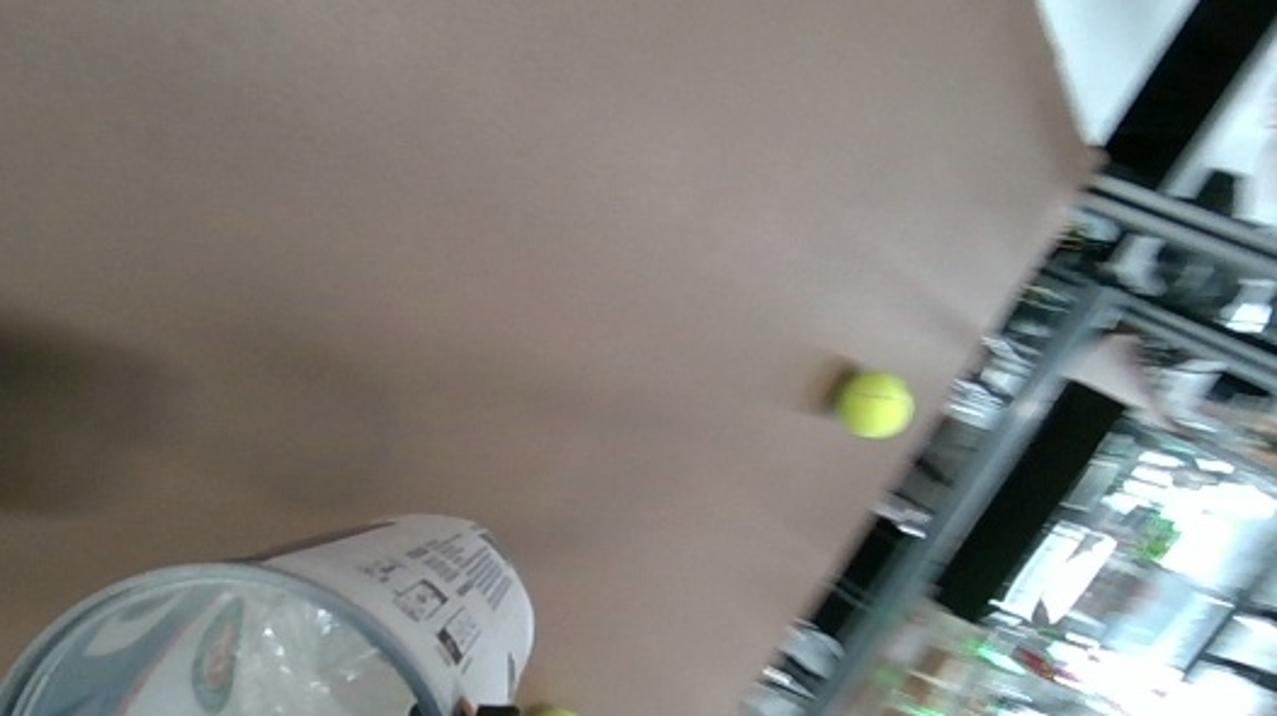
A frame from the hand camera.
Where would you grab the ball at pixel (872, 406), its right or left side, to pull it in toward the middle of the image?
left
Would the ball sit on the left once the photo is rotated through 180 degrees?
yes
